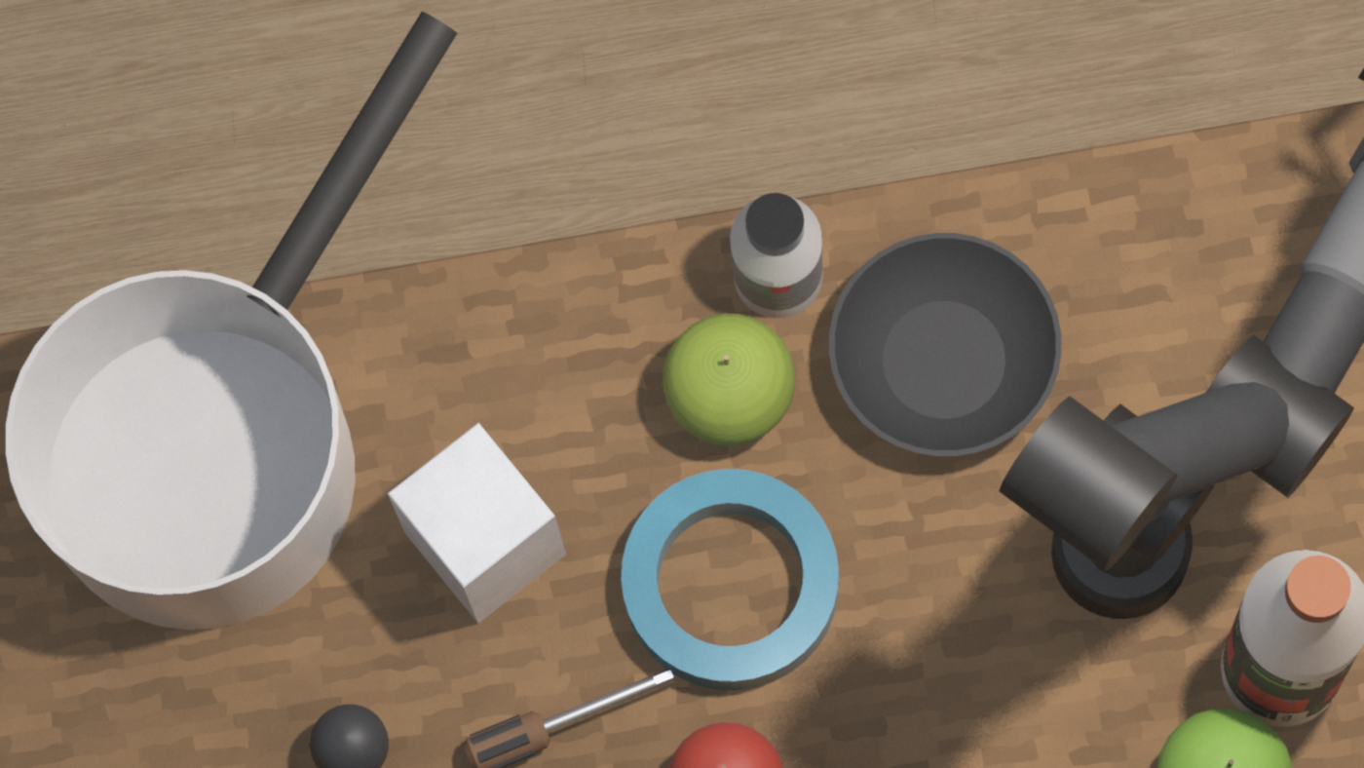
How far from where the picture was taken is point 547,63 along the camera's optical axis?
3040 mm

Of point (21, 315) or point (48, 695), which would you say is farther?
point (21, 315)

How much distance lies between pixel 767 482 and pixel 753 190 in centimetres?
82.1

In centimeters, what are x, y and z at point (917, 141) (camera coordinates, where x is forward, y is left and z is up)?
(301.3, -16.7, 17.1)

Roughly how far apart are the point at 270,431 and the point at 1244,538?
0.515 metres

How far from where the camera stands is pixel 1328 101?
300.9cm

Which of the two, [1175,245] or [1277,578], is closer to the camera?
[1277,578]

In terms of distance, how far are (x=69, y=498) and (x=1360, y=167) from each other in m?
0.697

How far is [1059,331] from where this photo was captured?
221.5 cm

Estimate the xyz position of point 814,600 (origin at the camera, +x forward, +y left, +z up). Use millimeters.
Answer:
(2192, -68, -112)

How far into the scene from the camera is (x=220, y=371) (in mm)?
2259

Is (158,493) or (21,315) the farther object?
(21,315)

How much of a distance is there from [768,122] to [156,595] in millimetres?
985

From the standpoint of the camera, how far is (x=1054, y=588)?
7.261ft

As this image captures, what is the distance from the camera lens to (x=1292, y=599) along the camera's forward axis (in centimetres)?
201.4

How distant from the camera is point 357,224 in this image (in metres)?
3.014

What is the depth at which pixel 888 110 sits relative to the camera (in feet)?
9.909

